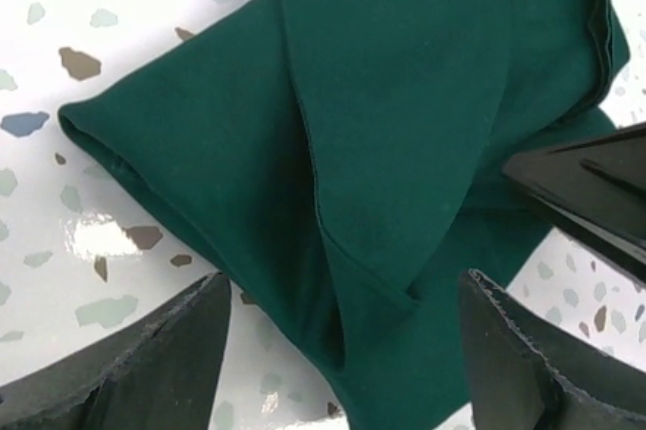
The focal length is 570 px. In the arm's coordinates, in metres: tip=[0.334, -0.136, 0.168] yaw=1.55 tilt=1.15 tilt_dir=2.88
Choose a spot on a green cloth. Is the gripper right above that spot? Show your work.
Green cloth: at (323, 143)
Going straight down, the gripper lands at: (204, 302)
Error right in the image ≈ 0.023 m
Error up in the image ≈ 0.060 m
Image right, in the arm's axes = (cos(yaw), sin(yaw)) = (cos(1.55), sin(1.55)) = (0.021, 1.000)
Image up, in the arm's axes = (-sin(yaw), cos(yaw)) = (-1.000, 0.021)
Move = error right × image right + error up × image up = 0.023 × (0.021, 1.000) + 0.060 × (-1.000, 0.021) = (-0.060, 0.024) m
Target = tip + move = (0.334, -0.136) + (-0.060, 0.024) = (0.274, -0.112) m
Distance to move = √((-0.060)² + 0.024²) = 0.065 m
Lined up (within 0.02 m)? 0.065 ≥ 0.02, so no
